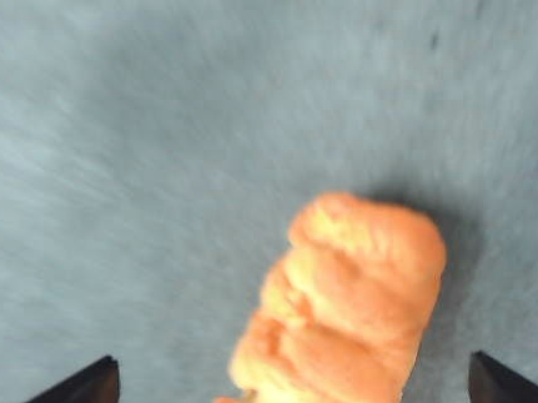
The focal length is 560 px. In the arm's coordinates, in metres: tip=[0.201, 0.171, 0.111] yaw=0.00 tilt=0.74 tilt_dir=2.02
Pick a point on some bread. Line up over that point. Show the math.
Bread: at (326, 351)
Spot straight below the gripper: (361, 380)
Offset right in the image ≈ -0.011 m
Offset up in the image ≈ 0.009 m
Image right, in the arm's axes = (cos(yaw), sin(yaw)) = (cos(0.00), sin(0.00)) = (1.000, 0.000)
Image up, in the arm's axes = (-sin(yaw), cos(yaw)) = (0.000, 1.000)
Move = offset right × image right + offset up × image up = -0.011 × (1.000, 0.000) + 0.009 × (0.000, 1.000) = (-0.011, 0.009) m
Goal = tip + move = (0.201, 0.171) + (-0.011, 0.009) = (0.190, 0.180) m
Length of the move = √((-0.011)² + 0.009²) = 0.014 m
Lined up to begin with (within 0.02 m)? 0.014 < 0.02, so yes
